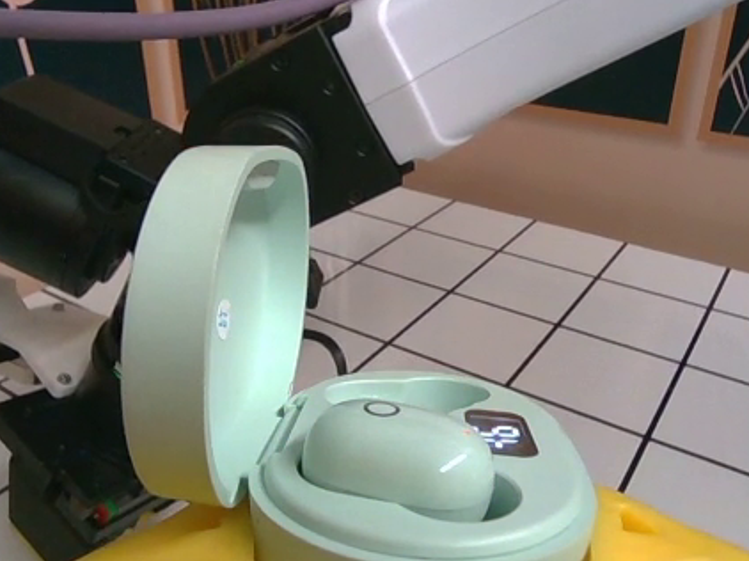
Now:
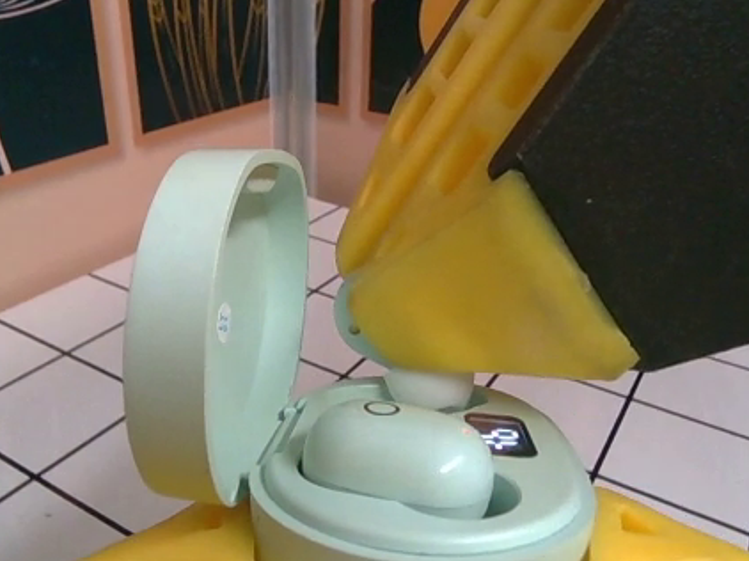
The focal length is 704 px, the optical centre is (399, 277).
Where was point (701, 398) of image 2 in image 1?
out of view
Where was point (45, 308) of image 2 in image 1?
hidden
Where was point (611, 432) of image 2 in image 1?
[664, 396]
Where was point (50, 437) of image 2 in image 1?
hidden
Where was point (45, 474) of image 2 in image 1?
hidden
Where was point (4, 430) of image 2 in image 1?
hidden
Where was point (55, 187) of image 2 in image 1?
hidden
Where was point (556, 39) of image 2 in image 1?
out of view
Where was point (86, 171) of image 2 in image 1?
hidden
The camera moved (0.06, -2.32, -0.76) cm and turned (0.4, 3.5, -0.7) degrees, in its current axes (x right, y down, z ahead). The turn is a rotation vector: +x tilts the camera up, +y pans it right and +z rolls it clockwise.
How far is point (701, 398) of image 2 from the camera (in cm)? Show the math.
Match in image 1: out of view, so can't triangulate
Estimated depth ~ 55.1 cm
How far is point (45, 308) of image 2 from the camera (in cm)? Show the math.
Match in image 1: hidden, so can't triangulate
Estimated depth ~ 61.8 cm
